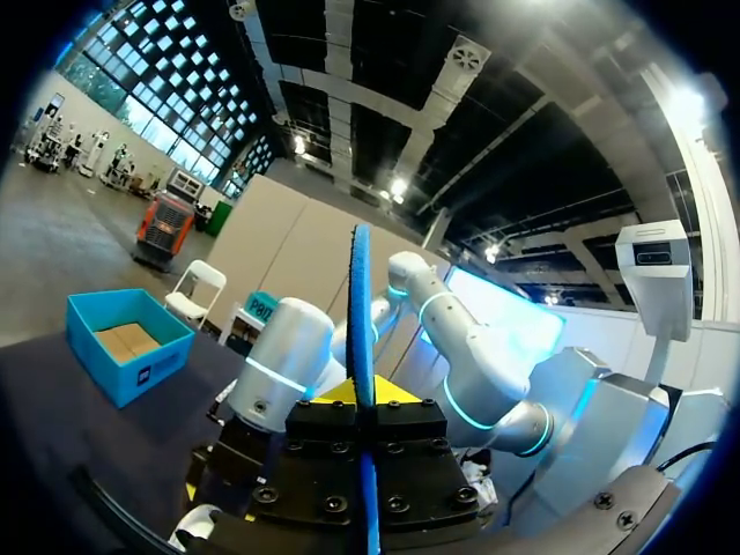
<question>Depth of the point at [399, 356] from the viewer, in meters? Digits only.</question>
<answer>2.1</answer>
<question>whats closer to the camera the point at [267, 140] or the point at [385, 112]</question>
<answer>point at [385, 112]</answer>
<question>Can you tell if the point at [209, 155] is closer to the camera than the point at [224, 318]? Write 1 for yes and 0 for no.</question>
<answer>0</answer>
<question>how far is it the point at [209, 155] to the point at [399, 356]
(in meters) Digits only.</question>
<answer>7.8</answer>
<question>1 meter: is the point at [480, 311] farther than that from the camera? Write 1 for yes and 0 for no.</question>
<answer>1</answer>
